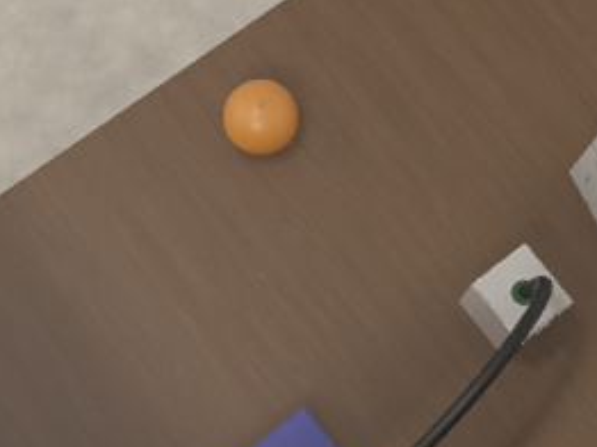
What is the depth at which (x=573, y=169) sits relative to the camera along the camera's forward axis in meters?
1.497

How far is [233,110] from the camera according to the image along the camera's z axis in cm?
145.2

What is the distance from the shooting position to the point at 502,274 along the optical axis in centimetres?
139.6

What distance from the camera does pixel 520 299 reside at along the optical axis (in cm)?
138.6

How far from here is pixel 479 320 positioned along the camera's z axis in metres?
1.451

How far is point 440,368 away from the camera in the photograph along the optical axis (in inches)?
57.46
